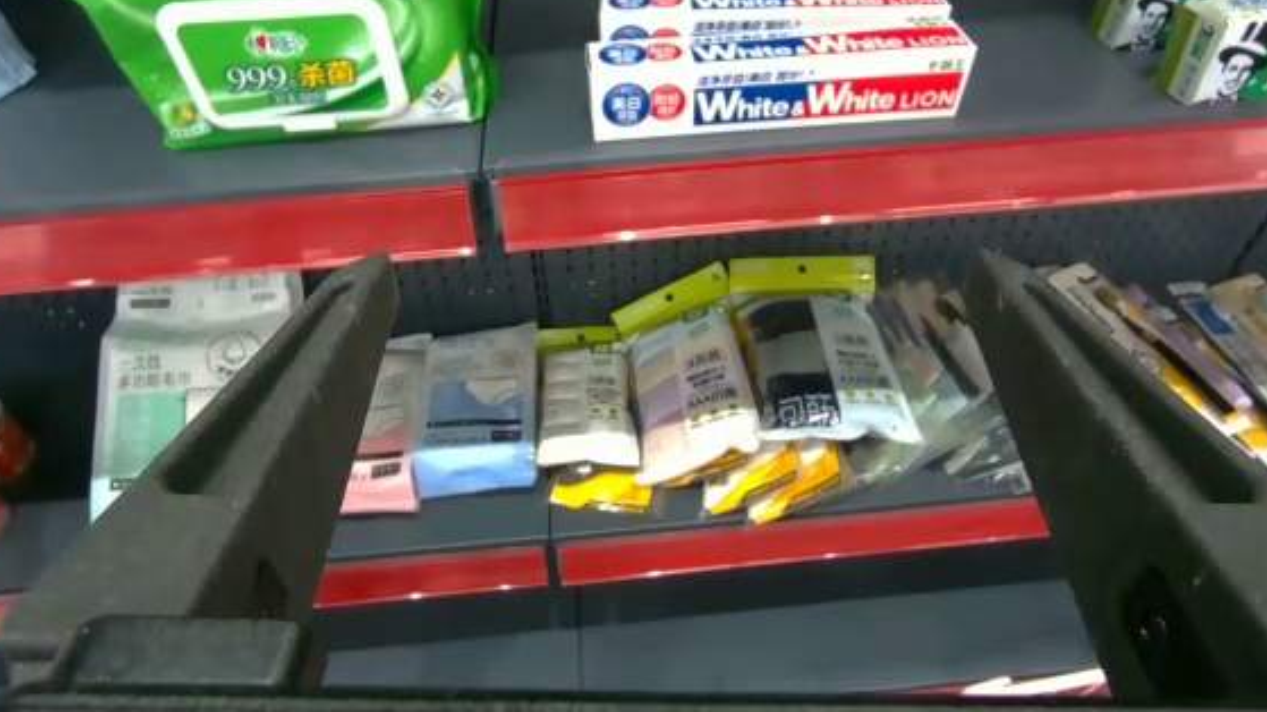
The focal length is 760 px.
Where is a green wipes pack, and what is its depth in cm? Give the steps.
Pixel: (293, 32)
Edge pixels: (107, 45), (476, 18)
Size in the image = √((476 − 107)² + (45 − 18)²) = 370 px
Real size ≈ 19.0 cm
Distance from the camera = focal length × real size ÷ size in the image = 760 × 19.0 ÷ 370 = 39.0 cm
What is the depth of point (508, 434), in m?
0.740
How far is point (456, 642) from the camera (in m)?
1.007
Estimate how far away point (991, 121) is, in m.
0.425
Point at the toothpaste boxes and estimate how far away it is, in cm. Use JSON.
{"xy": [780, 66], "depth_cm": 40.1}
